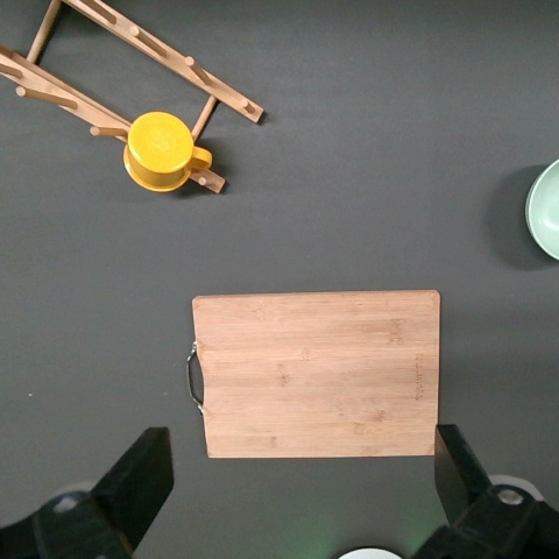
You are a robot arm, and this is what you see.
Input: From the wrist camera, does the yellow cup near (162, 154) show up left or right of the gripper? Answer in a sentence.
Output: Pretty sure it's left.
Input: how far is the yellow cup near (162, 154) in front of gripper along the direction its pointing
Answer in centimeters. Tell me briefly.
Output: Still 33.2 cm.
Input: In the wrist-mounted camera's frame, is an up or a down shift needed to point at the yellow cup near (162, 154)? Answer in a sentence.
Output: The gripper should go up.
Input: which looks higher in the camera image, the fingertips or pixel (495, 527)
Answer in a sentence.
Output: In the camera image, the fingertips appear higher than pixel (495, 527).
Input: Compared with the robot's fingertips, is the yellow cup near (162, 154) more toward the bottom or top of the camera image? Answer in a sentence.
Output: The yellow cup near (162, 154) is closer to the top edge than the robot's fingertips.
